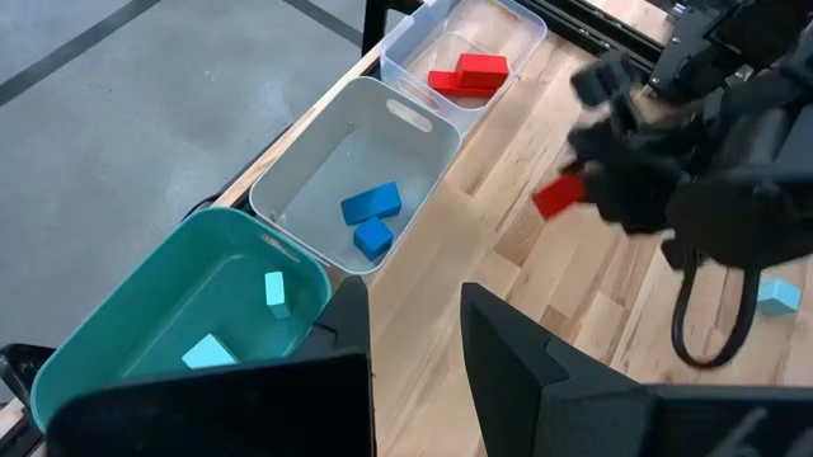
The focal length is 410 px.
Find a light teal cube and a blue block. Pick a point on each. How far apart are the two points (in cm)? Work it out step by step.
Light teal cube: at (780, 293), depth ≈ 47.5 cm
Blue block: at (376, 202), depth ≈ 45.7 cm
Difference across the image ≈ 48.1 cm
Depth difference = 47.5 - 45.7 = 1.8 cm
Straight-line distance = √(difference across the image² + depth difference²) = √(48.1² + 1.8²) = 48.1 cm
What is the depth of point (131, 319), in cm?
34.9
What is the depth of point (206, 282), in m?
0.41
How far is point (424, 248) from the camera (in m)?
0.46
